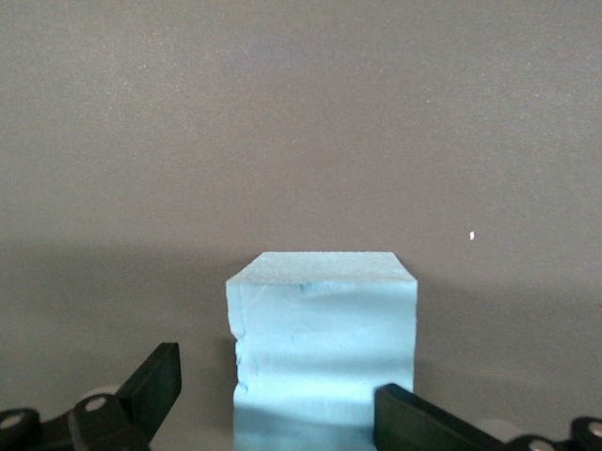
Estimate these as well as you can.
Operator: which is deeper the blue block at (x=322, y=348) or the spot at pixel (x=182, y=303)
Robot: the spot at pixel (x=182, y=303)
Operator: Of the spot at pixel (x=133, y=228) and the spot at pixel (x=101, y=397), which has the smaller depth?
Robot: the spot at pixel (x=101, y=397)
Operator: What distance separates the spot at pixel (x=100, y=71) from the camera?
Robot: 16.4 centimeters
